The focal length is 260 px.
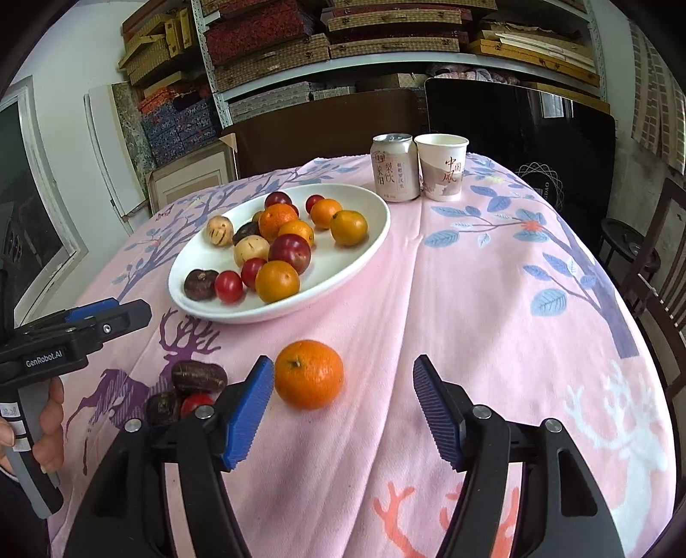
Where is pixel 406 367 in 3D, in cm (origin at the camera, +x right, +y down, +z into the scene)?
(4.1, 5.0, 16.9)

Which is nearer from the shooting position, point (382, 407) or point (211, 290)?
point (382, 407)

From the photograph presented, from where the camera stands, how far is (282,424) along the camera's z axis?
0.508ft

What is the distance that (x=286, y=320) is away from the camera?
221 millimetres

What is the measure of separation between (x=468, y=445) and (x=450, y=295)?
157mm

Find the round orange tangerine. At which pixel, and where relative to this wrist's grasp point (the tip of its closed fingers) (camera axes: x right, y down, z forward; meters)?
(309,374), offset (-0.021, 0.009, 0.012)

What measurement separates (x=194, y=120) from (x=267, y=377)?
59.82 inches

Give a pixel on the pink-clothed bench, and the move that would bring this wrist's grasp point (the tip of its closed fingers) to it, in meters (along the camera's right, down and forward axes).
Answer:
(493, 301), offset (0.117, -0.030, 0.058)

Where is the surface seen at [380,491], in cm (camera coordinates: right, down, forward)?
(1.9, 10.7, 11.2)

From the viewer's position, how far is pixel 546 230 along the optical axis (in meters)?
0.224

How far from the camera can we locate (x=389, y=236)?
28.6 cm

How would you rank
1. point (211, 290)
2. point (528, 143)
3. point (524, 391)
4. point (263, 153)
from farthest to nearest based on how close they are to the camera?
point (263, 153) → point (528, 143) → point (211, 290) → point (524, 391)

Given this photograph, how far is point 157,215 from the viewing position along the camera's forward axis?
1.888 ft

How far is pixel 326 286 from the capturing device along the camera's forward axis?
19.1cm

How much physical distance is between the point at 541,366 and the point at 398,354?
106 mm

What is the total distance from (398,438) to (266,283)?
14.7 cm

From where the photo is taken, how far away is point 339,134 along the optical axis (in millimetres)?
965

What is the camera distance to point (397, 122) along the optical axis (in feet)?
2.945

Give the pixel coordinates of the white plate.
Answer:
(365,253)

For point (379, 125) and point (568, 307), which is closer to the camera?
point (568, 307)
